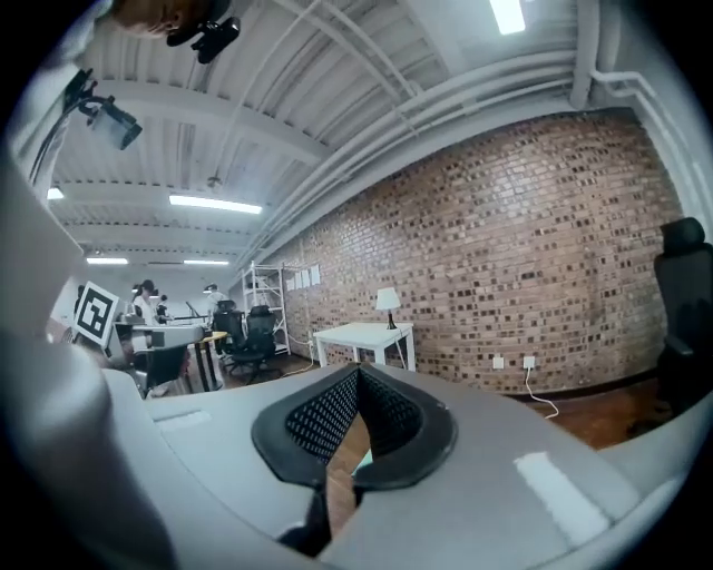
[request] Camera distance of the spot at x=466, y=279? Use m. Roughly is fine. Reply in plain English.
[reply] The spot at x=466, y=279 appears at a camera distance of 1.26 meters.
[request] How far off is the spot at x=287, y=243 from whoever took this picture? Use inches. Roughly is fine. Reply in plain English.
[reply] Seen from the camera, the spot at x=287, y=243 lies at a depth of 130 inches.
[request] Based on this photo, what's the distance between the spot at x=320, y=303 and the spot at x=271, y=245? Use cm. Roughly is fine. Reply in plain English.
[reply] The spot at x=271, y=245 lies at a distance from the spot at x=320, y=303 of about 241 centimeters.
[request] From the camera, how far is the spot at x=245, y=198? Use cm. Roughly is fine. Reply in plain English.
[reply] The spot at x=245, y=198 sits 250 centimeters from the camera.
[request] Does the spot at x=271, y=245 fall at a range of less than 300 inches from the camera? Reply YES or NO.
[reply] YES
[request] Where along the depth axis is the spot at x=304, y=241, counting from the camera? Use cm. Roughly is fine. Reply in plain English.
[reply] The range from the camera to the spot at x=304, y=241 is 284 centimeters.
